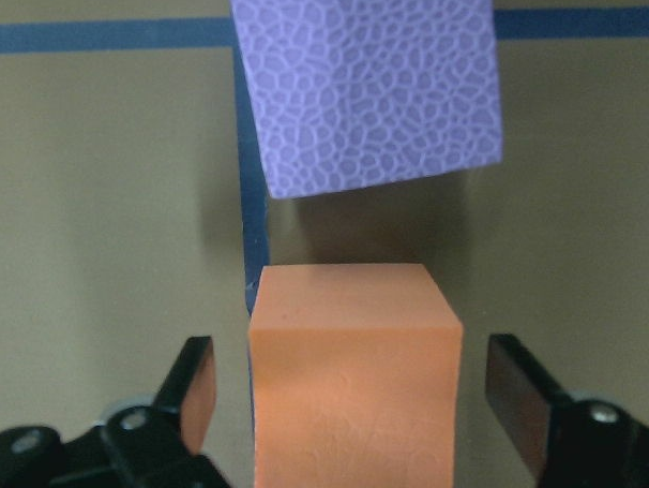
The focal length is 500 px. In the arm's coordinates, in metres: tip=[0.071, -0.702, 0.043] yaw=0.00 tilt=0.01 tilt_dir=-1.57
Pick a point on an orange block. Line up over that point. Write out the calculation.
Orange block: at (355, 343)
Going straight down, the gripper lands at: (351, 350)
Gap right in the image ≈ 0.000 m
Gap up in the image ≈ 0.011 m
Image right, in the arm's axes = (cos(yaw), sin(yaw)) = (cos(0.00), sin(0.00)) = (1.000, 0.000)
Image up, in the arm's axes = (-sin(yaw), cos(yaw)) = (0.000, 1.000)
Move = gap right × image right + gap up × image up = 0.000 × (1.000, 0.000) + 0.011 × (0.000, 1.000) = (0.000, 0.011) m
New position = tip + move = (0.071, -0.702) + (0.000, 0.011) = (0.071, -0.691) m
Length of the move = √(0.000² + 0.011²) = 0.011 m
Lined up before the move (within 0.02 m)? 0.011 < 0.02, so yes
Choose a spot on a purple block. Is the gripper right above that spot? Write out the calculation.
Purple block: at (372, 67)
Going straight down, the gripper lands at: (351, 350)
Gap right in the image ≈ 0.004 m
Gap up in the image ≈ 0.083 m
Image right, in the arm's axes = (cos(yaw), sin(yaw)) = (cos(0.00), sin(0.00)) = (1.000, 0.000)
Image up, in the arm's axes = (-sin(yaw), cos(yaw)) = (0.000, 1.000)
Move = gap right × image right + gap up × image up = 0.004 × (1.000, 0.000) + 0.083 × (0.000, 1.000) = (0.004, 0.083) m
New position = tip + move = (0.071, -0.702) + (0.004, 0.083) = (0.075, -0.619) m
Length of the move = √(0.004² + 0.083²) = 0.083 m
Lined up (within 0.02 m)? 0.083 ≥ 0.02, so no
